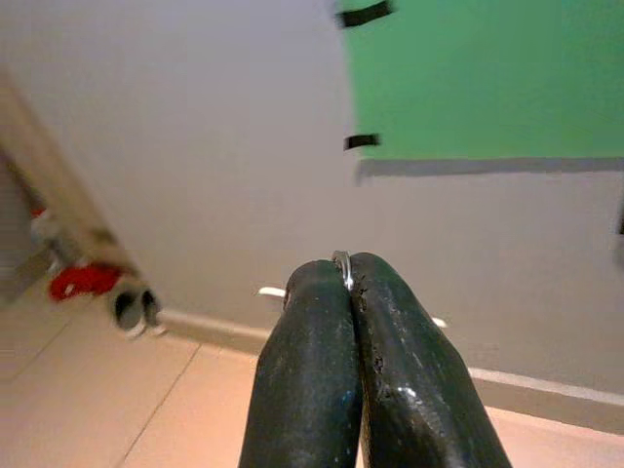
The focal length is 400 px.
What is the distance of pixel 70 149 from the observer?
82.5 centimetres

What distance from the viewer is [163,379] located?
98.9 cm

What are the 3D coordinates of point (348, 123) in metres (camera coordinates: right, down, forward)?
(0.046, -0.140, 0.518)

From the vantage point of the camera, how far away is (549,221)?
0.51 metres

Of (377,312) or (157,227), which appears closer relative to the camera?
(377,312)

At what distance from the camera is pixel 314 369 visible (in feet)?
0.19

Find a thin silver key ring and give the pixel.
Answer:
(342, 265)

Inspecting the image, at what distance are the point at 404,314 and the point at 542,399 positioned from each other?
2.847 ft

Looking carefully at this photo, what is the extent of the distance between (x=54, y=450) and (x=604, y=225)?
1168 mm

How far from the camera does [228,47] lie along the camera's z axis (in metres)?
0.51

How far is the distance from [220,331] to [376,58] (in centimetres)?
76.4

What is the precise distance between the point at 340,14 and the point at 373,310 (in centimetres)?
44.4

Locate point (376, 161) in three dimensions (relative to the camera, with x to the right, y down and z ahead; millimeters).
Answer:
(87, -94, 541)

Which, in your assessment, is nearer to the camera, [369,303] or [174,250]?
[369,303]

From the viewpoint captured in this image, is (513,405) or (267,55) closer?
(267,55)

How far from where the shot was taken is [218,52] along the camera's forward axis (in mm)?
525

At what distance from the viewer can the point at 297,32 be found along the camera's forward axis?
0.47m

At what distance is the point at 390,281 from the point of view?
0.243 feet
